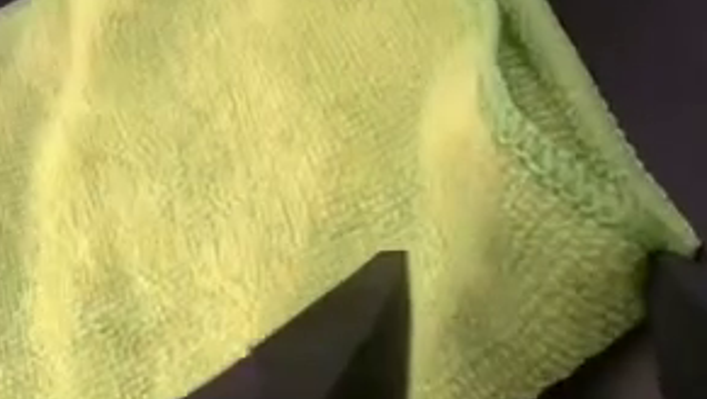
Is the point at x=642, y=105 at a shallower depth than the point at x=61, y=8?
[1] No
[2] Yes
2

the depth at the point at x=86, y=100?
[1] 7.0 inches
[2] 4.2 inches
1

For this image, determine the depth of the point at x=287, y=268.
[1] 5.6 inches
[2] 10.3 inches
1

Please tell me the depth of the point at x=487, y=271 as seen from the camera.
[1] 0.5 inches
[2] 1.1 inches
[3] 4.6 inches
[4] 2.3 inches
3

What is the distance between the camera and the point at x=363, y=30?
[1] 5.7 inches
[2] 10.2 inches
1

For this image, determine the depth of the point at x=168, y=203.
[1] 12.9 inches
[2] 26.4 inches
[3] 6.3 inches
[4] 54.2 inches
3

